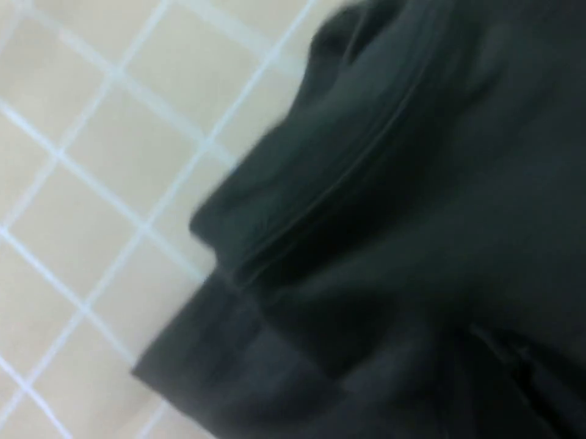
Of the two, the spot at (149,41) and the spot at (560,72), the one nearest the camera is the spot at (560,72).
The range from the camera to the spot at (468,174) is 0.171m.
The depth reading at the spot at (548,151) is 0.167m.
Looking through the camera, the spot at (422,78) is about 0.169m away.
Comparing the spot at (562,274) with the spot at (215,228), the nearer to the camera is the spot at (562,274).
